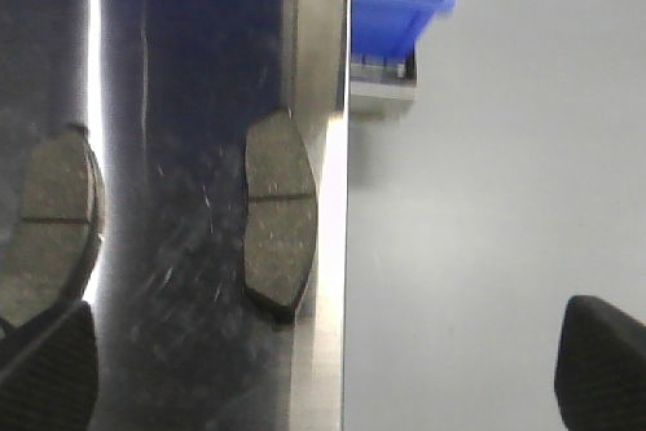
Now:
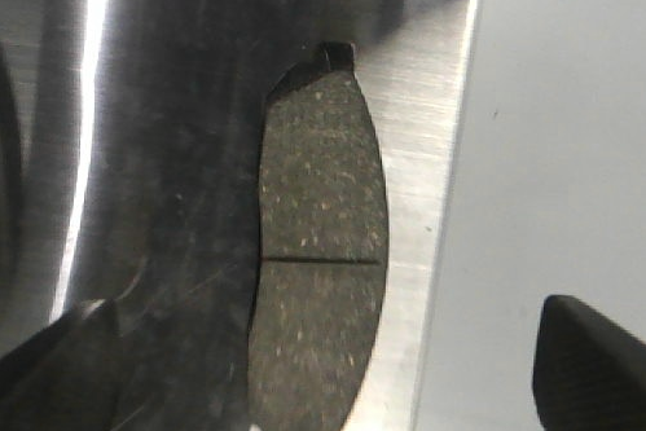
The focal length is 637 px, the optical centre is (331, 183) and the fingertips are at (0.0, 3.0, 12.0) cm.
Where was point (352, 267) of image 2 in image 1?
[297, 198]
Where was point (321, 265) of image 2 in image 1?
[280, 198]
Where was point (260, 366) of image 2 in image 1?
[251, 254]
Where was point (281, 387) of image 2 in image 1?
[263, 263]
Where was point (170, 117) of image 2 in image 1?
[196, 149]
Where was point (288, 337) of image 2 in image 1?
[265, 236]
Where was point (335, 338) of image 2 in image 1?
[291, 234]
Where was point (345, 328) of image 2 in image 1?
[295, 228]
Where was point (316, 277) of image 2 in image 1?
[278, 204]
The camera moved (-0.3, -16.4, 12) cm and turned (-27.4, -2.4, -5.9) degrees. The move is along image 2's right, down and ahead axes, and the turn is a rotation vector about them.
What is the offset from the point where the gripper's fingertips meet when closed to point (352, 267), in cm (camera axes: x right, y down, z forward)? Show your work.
Match in image 1: (297, 198)
Lens distortion: small
With the camera's turn undone = (297, 198) rotated by (27.4, 2.4, 5.9) degrees = (338, -130)
Disparity in y = -130 - 267 = -397 px
Pixels from centre = -130 - 183 = -313 px
Depth = (focal length * move down - pixels from centre * move ahead) / disparity = (637 * (-16.4) - (-313) * 12) / (-397) = (-10446.8 - (-3756)) / (-397) = -6690.8 / (-397) = 16.9 cm
Right of the camera = (x - centre x) * depth / focal length = (352 - 331) * 16.9 / 637 = 0.6 cm
Down from the camera = (y - centre y) * depth / focal length = (267 - 183) * 16.9 / 637 = 2.2 cm
From the fingertips = (right, down, depth) - fingertips = (0.6, 2.2, 16.9) - (0.0, 3.0, 12.0) = (0.6, -0.8, 4.9) cm
Between the fingers? no
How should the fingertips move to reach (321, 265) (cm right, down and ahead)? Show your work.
Match in image 1: (280, 198)
Lens distortion: small
With the camera's turn undone = (280, 198) rotated by (27.4, 2.4, 5.9) degrees = (319, -132)
Disparity in y = -132 - 265 = -397 px
Pixels from centre = -132 - 183 = -315 px
Depth = (focal length * move down - pixels from centre * move ahead) / disparity = (637 * (-16.4) - (-315) * 12) / (-397) = (-10446.8 - (-3780)) / (-397) = -6666.8 / (-397) = 16.8 cm
Right of the camera = (x - centre x) * depth / focal length = (321 - 331) * 16.8 / 637 = -0.3 cm
Down from the camera = (y - centre y) * depth / focal length = (265 - 183) * 16.8 / 637 = 2.2 cm
From the fingertips = (right, down, depth) - fingertips = (-0.3, 2.2, 16.8) - (0.0, 3.0, 12.0) = (-0.3, -0.8, 4.8) cm
Between the fingers? no
